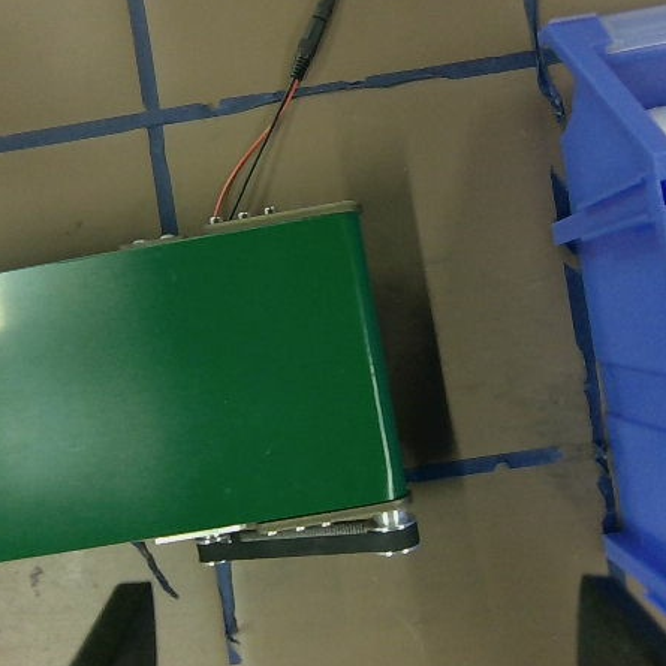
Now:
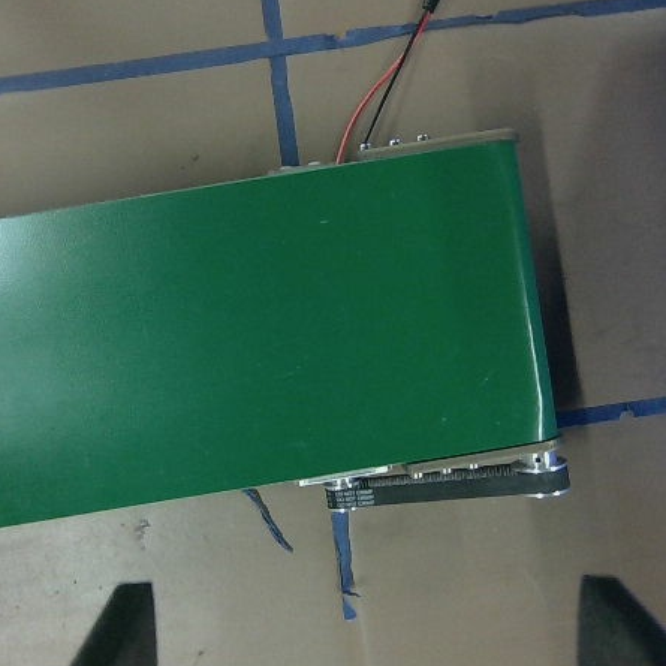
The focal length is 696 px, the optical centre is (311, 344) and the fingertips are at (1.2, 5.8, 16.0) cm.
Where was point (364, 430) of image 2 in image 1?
[222, 491]
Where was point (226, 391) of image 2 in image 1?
[94, 454]
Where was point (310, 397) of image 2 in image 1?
[171, 459]
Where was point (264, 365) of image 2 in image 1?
[128, 430]
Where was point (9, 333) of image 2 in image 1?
out of view
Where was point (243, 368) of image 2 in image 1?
[109, 433]
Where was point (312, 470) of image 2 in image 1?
[176, 528]
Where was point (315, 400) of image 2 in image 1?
[175, 462]
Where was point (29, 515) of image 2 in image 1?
out of view
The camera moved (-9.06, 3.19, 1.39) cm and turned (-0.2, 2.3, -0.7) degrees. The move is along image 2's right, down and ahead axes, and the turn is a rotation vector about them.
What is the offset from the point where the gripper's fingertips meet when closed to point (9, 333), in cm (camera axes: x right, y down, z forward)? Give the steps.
Match in image 1: out of view, so can't triangulate
Estimated depth ≈ 34.2 cm
Right of the camera = (x - centre x) · depth / focal length = (9 - 311) · 34.2 / 696 = -14.8 cm
Down from the camera = (y - centre y) · depth / focal length = (333 - 344) · 34.2 / 696 = -0.5 cm
Offset = (right, down, depth) - fingertips = (-14.8, -0.5, 34.2) - (1.2, 5.8, 16.0) = (-16.0, -6.3, 18.2) cm
Is that point where the fingertips would close? no
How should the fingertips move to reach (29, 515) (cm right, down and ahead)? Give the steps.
Match in image 1: out of view, so can't triangulate
Estimated depth ≈ 34.3 cm
Right of the camera = (x - centre x) · depth / focal length = (29 - 311) · 34.3 / 696 = -13.9 cm
Down from the camera = (y - centre y) · depth / focal length = (515 - 344) · 34.3 / 696 = 8.4 cm
Offset = (right, down, depth) - fingertips = (-13.9, 8.4, 34.3) - (1.2, 5.8, 16.0) = (-15.1, 2.6, 18.3) cm
Is that point where the fingertips would close? no
